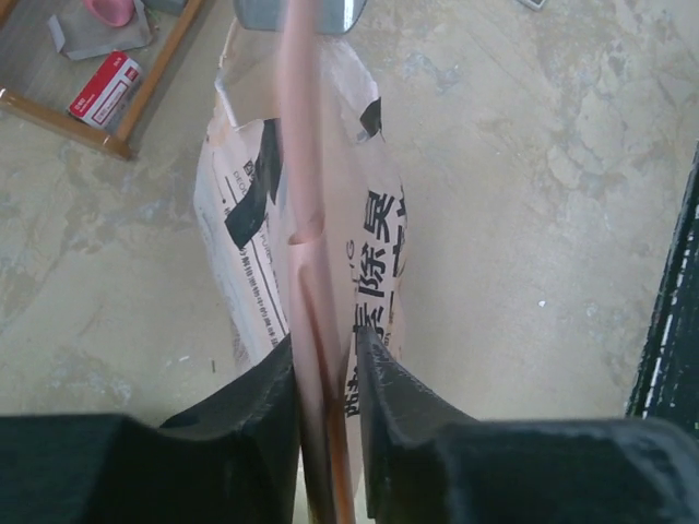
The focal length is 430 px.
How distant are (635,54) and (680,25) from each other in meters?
0.057

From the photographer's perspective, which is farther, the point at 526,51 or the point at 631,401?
the point at 526,51

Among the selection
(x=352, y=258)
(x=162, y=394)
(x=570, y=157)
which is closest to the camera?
(x=352, y=258)

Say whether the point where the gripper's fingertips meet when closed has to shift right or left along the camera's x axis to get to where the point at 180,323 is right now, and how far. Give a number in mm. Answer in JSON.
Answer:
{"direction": "left", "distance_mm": 146}

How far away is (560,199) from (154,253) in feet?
1.236

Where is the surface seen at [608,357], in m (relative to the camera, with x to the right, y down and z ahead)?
(0.225, 0.081, 0.374)

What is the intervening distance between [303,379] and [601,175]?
396 millimetres

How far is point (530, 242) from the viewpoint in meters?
0.387

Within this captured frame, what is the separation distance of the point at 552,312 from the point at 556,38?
271 millimetres

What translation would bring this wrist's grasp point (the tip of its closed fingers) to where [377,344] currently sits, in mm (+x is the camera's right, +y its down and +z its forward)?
(15, -1, -21)

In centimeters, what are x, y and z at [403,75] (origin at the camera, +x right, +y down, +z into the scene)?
(4.7, -18.4, 40.9)

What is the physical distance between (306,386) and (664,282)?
401 mm

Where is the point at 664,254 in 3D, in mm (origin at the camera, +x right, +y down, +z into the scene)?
(285, -10, 387)

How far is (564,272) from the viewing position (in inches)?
15.12

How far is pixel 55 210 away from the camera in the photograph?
1.269ft

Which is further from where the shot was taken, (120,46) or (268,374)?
(120,46)

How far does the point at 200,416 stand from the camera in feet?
0.247

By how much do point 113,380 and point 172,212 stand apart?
15.6 cm

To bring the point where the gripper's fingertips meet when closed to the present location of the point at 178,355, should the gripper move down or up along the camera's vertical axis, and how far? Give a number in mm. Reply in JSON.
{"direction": "down", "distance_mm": 53}

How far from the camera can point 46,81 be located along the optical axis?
39.9 centimetres

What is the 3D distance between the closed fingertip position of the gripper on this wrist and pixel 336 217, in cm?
4.7

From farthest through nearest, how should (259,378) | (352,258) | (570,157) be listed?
1. (570,157)
2. (352,258)
3. (259,378)

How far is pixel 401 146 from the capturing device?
39.9 centimetres

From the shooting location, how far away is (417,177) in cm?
39.5

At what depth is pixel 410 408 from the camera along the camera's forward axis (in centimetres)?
8.1

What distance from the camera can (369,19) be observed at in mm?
418

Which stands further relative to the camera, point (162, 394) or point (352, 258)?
point (162, 394)
